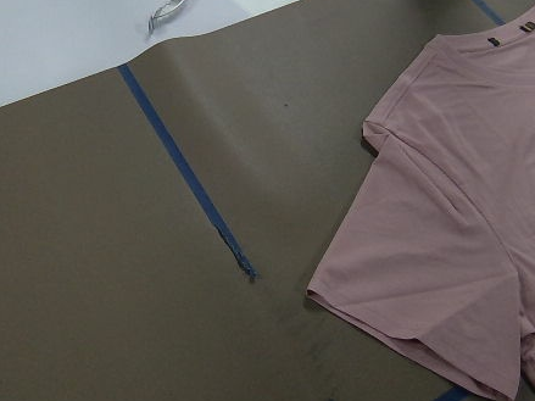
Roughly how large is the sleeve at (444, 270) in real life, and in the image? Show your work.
True size ≈ 15.2 cm
Endpoints: (346, 218), (518, 310)
Size in the image = √((518 − 346)² + (310 − 218)²) = 195 px
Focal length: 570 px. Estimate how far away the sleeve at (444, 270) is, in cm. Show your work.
Distance = focal length × true size ÷ size in the image = 570 × 15.2 ÷ 195 = 44.4 cm
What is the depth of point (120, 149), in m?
0.51
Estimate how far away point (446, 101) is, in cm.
55.9
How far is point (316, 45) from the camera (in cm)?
58.7
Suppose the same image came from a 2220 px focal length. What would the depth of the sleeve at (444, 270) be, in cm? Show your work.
Distance = focal length × true size ÷ size in the image = 2220 × 15.2 ÷ 195 = 173.0 cm
